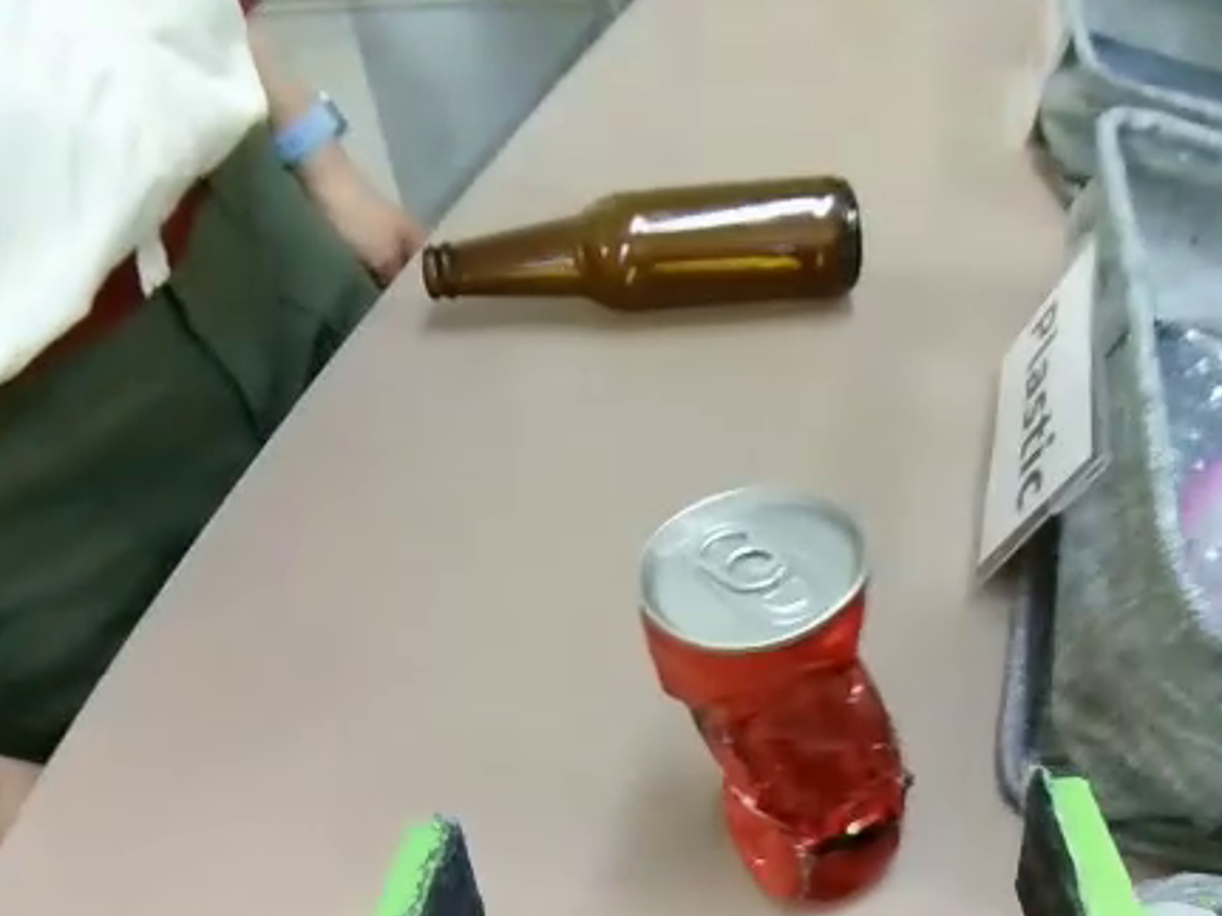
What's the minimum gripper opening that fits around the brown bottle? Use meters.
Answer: 0.054 metres
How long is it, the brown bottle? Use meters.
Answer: 0.195 metres
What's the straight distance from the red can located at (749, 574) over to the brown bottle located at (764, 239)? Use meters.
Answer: 0.253 metres
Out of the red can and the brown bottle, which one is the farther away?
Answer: the brown bottle
